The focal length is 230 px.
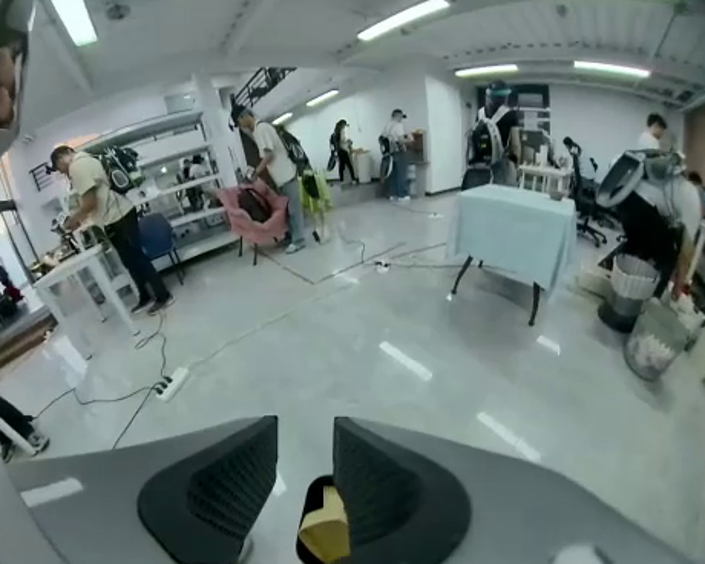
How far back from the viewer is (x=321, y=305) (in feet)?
5.241

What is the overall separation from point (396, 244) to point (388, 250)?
190mm

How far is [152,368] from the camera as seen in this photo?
1.054m

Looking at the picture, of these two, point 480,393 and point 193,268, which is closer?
point 480,393

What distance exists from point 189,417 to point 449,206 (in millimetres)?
4541

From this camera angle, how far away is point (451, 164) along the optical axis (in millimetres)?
5014

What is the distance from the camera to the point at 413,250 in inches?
92.36

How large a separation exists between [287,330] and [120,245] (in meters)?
1.516

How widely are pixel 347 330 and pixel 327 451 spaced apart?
2.344 ft

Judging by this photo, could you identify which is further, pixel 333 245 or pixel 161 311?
pixel 333 245

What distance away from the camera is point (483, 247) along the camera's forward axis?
132.7cm

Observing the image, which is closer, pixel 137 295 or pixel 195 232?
pixel 137 295

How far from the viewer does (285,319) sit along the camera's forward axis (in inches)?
58.16

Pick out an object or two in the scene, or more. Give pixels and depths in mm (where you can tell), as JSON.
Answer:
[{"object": "container", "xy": [325, 532]}, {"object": "trash bin", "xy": [310, 494], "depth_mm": 441}]

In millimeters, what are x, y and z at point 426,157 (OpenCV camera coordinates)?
(1576, -2545, 4537)

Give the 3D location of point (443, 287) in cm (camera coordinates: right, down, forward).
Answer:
(67.7, 3.3, 171.3)

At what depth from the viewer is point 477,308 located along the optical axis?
4.821 ft

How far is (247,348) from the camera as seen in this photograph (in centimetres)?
123.3
